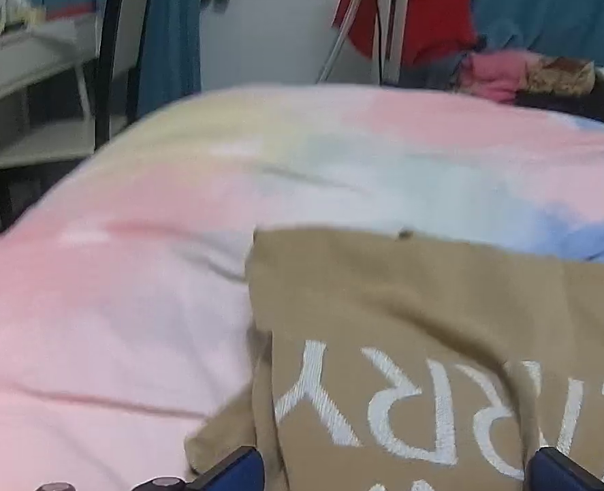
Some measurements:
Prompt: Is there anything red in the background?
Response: Yes, a red cloth

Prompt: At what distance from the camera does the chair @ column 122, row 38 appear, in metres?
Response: 1.27m

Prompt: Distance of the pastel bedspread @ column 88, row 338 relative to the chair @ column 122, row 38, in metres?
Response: 1.25m

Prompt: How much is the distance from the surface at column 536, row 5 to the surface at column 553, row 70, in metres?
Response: 0.35m

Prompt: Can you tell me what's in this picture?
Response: A tan garment with white lettering lies on a bed with pastel multicolored bedding, with furniture and more fabric in the background.

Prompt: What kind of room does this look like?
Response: A bedroom

